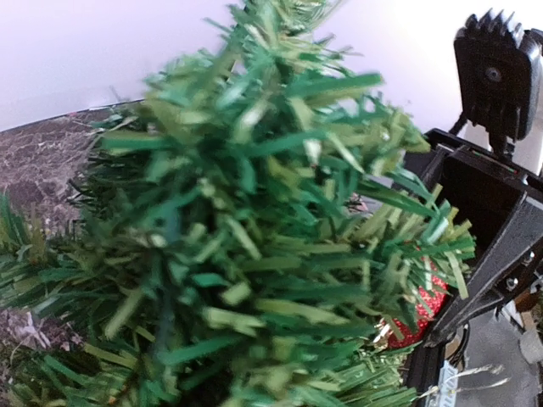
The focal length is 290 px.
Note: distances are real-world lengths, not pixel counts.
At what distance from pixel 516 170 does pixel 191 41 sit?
0.70m

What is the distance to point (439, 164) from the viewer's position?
13.7 centimetres

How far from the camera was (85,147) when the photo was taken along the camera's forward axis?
1.326ft

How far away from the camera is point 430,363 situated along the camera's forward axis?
36.8 cm

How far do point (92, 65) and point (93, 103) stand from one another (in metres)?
0.09

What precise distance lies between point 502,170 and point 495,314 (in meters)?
0.73

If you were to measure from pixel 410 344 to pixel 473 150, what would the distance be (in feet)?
0.38

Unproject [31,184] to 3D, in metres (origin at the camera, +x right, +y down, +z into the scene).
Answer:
(-0.315, -0.028, 0.307)

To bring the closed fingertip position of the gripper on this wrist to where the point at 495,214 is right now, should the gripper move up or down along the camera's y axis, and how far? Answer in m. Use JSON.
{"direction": "up", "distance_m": 0.049}

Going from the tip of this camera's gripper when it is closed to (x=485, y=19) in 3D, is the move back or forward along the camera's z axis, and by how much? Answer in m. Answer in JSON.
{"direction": "back", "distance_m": 0.021}

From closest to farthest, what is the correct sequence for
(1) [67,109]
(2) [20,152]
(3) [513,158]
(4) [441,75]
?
1. (3) [513,158]
2. (2) [20,152]
3. (1) [67,109]
4. (4) [441,75]

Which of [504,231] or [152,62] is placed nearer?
[504,231]

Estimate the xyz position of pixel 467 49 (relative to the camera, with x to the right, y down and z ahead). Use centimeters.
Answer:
(7.8, -6.0, 8.2)

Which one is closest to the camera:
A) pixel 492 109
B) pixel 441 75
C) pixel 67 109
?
pixel 492 109

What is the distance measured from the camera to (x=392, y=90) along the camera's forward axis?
588 millimetres

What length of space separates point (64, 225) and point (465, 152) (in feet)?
1.29

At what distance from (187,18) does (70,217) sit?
0.51 metres

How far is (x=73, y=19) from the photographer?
350mm

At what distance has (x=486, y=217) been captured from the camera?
0.419ft

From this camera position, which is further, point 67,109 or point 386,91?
point 386,91

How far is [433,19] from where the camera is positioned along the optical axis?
18.57 inches

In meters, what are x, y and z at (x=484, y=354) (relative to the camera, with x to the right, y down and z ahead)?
(0.458, 0.311, 0.430)

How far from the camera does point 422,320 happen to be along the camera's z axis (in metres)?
0.10

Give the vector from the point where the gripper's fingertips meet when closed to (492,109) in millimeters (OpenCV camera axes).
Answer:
(95, -95, 1)

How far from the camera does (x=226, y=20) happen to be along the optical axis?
0.66 m

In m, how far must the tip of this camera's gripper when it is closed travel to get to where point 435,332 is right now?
0.07

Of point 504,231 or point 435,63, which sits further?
point 435,63
